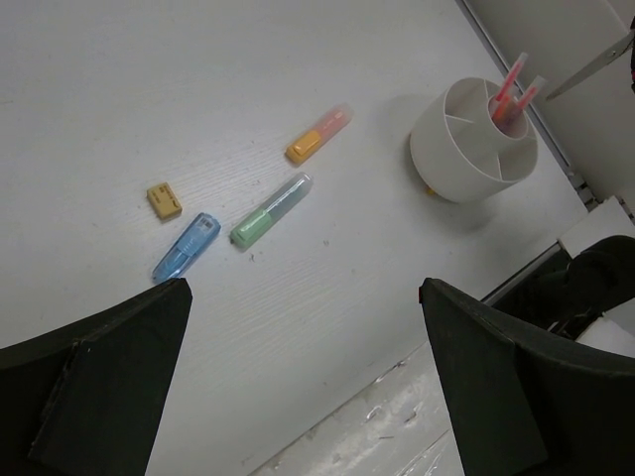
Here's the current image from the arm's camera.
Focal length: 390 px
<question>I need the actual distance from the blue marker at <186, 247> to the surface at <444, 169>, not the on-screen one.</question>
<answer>Around 0.313 metres, point to point.</answer>
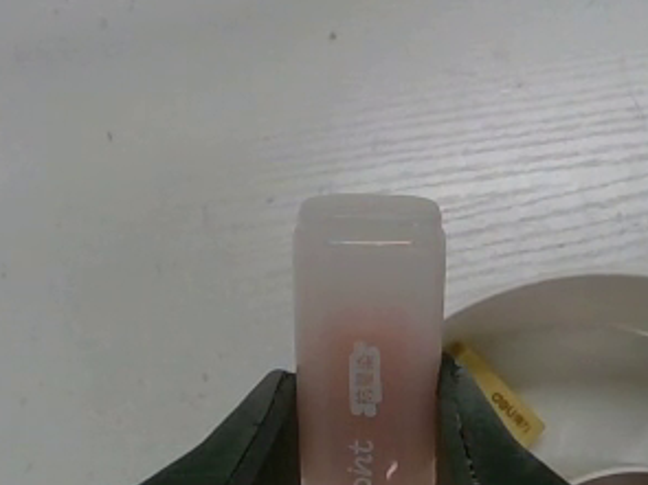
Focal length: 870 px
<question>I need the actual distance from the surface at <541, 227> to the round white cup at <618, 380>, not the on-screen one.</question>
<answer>Around 0.058 metres, point to point.</answer>
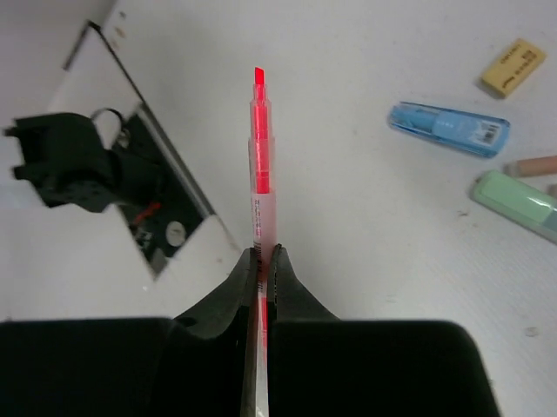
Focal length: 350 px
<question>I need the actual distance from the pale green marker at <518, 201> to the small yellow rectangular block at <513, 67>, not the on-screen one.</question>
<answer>Around 0.092 metres, point to point.</answer>
